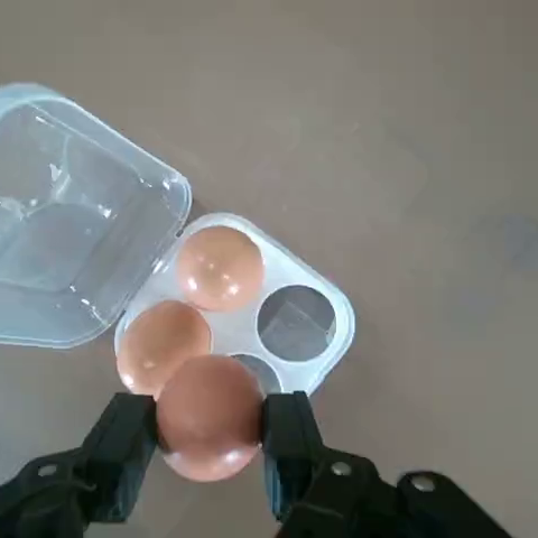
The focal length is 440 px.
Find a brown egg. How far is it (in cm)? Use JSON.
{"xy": [209, 404], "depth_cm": 12.6}
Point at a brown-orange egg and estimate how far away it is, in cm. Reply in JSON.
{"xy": [169, 335], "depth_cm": 21.2}
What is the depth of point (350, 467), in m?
0.098
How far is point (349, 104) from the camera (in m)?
0.240
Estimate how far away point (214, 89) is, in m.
0.243
